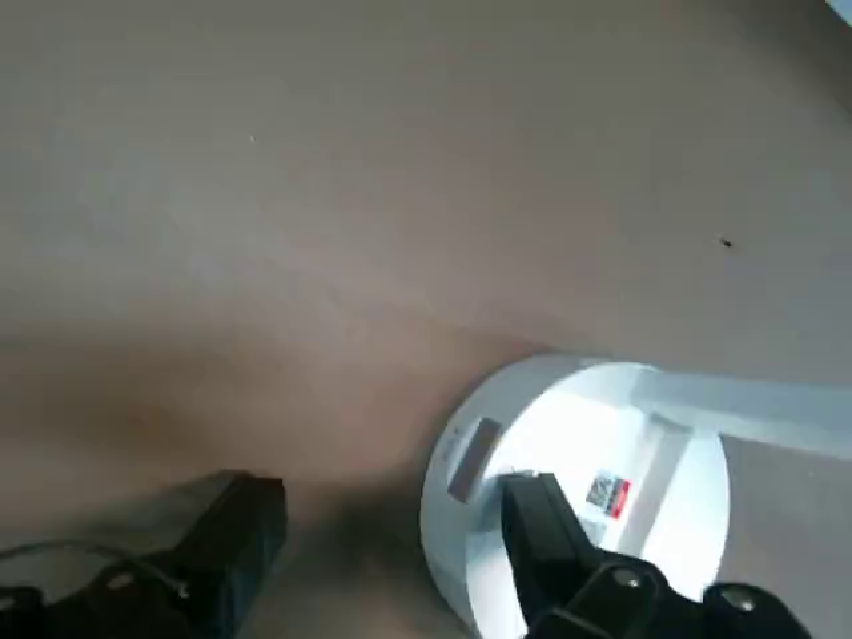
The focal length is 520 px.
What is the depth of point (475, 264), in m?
0.193
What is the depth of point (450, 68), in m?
0.187
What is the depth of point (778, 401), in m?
0.136
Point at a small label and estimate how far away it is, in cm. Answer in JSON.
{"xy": [609, 494], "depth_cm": 18.3}
